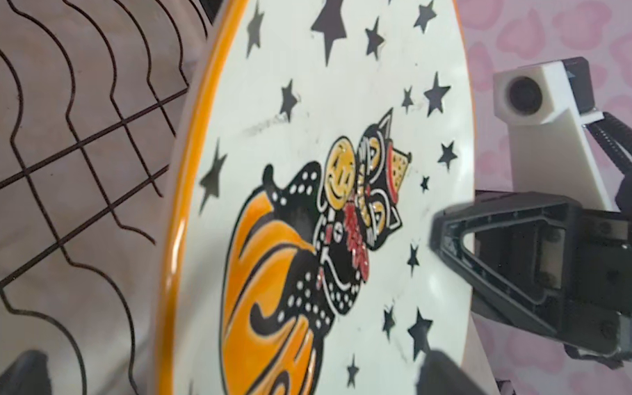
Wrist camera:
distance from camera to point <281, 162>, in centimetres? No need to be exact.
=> 13 centimetres
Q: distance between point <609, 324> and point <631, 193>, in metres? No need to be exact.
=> 0.07 metres
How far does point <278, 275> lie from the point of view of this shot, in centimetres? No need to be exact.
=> 13 centimetres
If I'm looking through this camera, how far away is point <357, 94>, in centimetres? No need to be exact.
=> 16 centimetres
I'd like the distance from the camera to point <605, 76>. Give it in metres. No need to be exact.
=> 0.69 metres
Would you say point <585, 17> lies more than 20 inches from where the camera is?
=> yep
